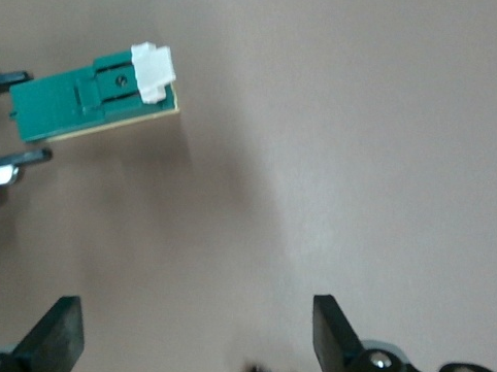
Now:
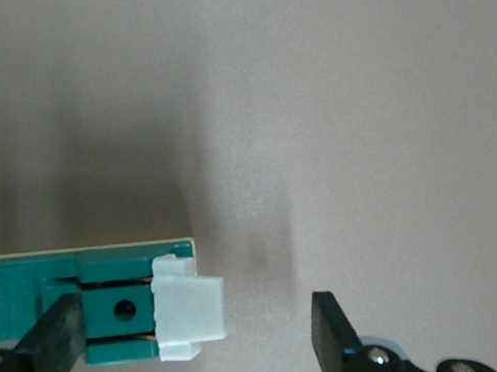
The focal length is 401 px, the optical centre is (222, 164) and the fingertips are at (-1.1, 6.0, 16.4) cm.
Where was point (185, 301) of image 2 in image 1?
[151, 64]
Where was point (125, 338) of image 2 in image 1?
[123, 96]
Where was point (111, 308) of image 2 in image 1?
[114, 81]
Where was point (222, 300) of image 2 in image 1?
[169, 57]
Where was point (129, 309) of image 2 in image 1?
[123, 80]
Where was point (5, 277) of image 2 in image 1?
[56, 82]
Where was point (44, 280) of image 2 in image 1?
[78, 81]
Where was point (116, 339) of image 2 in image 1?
[118, 98]
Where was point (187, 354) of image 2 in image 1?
[155, 94]
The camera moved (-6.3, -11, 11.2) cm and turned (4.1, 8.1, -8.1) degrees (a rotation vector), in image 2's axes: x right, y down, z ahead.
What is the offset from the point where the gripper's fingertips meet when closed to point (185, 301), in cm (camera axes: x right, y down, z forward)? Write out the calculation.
In image 1: (151, 64)
Lens distortion: small
Without the rotation = (151, 64) rotated by (-4.1, -8.1, 8.1) degrees = (106, 78)
Parallax in y = 78 - 301 = -223 px
Pixels from centre = 78 - 164 = -86 px
Depth = (focal length · move down - pixels from centre · move ahead) / parallax = (401 · (-11) - (-86) · 11.2) / (-223) = (-4411 - (-963.2)) / (-223) = -3447.8 / (-223) = 15.5 cm
Right of the camera = (x - centre x) · depth / focal length = (185 - 222) · 15.5 / 401 = -1.4 cm
Down from the camera = (y - centre y) · depth / focal length = (301 - 164) · 15.5 / 401 = 5.3 cm
From the fingertips = (right, down, depth) - fingertips = (-1.4, 5.3, 15.5) - (-1.1, 6.0, 16.4) = (-0.3, -0.7, -0.9) cm
Between the fingers? yes
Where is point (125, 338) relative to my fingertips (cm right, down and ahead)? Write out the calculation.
In image 1: (123, 96)
Lens distortion: small
Without the rotation = (123, 96) rotated by (-4.1, -8.1, 8.1) degrees = (71, 105)
Parallax in y = 105 - 338 = -233 px
Pixels from centre = 105 - 164 = -59 px
Depth = (focal length · move down - pixels from centre · move ahead) / parallax = (401 · (-11) - (-59) · 11.2) / (-233) = (-4411 - (-660.8)) / (-233) = -3750.2 / (-233) = 16.1 cm
Right of the camera = (x - centre x) · depth / focal length = (125 - 222) · 16.1 / 401 = -3.9 cm
Down from the camera = (y - centre y) · depth / focal length = (338 - 164) · 16.1 / 401 = 7.0 cm
From the fingertips = (right, down, depth) - fingertips = (-3.9, 7.0, 16.1) - (-1.1, 6.0, 16.4) = (-2.8, 1.0, -0.3) cm
Between the fingers? maybe
